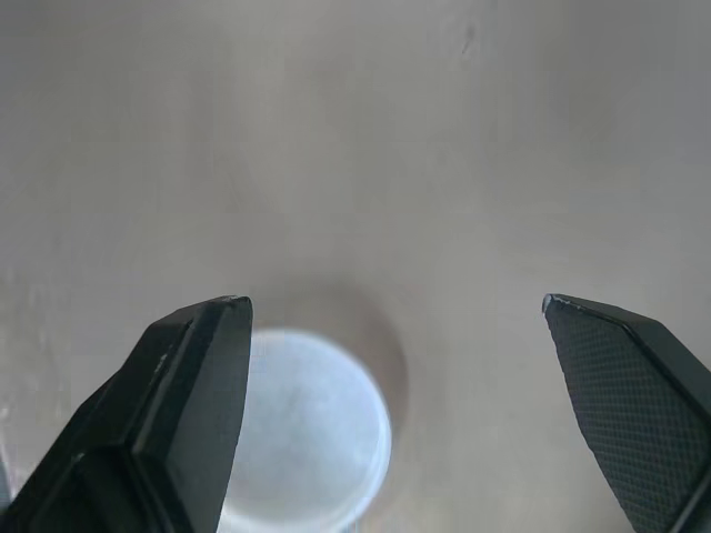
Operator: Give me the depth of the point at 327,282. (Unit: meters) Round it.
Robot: Approximately 0.14m.
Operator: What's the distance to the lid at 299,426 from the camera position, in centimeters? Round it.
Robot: Somewhere near 13cm.
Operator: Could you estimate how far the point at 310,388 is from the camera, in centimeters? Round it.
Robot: Somewhere near 14cm.
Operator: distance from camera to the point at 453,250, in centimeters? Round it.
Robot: Roughly 14cm from the viewpoint.
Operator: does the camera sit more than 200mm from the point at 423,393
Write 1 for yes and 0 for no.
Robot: 0
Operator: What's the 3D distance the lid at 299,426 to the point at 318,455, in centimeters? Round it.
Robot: It comes to 1cm.
